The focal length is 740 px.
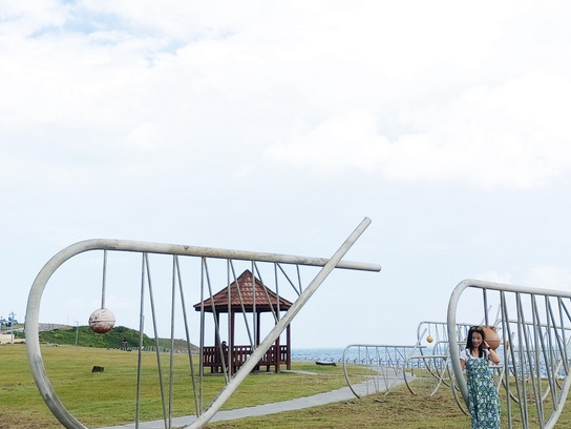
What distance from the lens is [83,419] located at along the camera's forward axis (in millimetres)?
10368

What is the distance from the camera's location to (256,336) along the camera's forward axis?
66.7ft

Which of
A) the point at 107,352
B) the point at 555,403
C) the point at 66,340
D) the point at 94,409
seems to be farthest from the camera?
the point at 66,340

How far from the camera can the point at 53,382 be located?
16.6m

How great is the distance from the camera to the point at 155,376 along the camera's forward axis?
62.2 feet

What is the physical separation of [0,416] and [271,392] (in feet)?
16.8

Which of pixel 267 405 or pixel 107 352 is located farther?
pixel 107 352

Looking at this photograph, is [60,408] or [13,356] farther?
[13,356]

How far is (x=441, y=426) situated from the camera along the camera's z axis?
8.90 metres

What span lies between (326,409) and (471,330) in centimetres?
519

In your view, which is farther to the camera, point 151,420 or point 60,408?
point 151,420

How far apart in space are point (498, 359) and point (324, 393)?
8.24 m

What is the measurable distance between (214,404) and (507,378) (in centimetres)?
296

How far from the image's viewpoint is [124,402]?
488 inches

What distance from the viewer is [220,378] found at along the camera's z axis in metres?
17.5

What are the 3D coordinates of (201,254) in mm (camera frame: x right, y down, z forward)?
(-857, 414, 7597)

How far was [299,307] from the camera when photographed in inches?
330

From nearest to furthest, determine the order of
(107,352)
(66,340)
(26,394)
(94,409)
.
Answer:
(94,409) < (26,394) < (107,352) < (66,340)

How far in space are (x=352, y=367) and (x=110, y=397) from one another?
13743 millimetres

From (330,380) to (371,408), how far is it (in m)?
6.52

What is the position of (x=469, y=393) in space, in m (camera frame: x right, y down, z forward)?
(1.63, 1.58, 6.40)

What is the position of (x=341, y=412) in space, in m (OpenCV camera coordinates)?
(0.82, 2.90, 10.71)

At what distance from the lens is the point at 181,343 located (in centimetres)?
4497
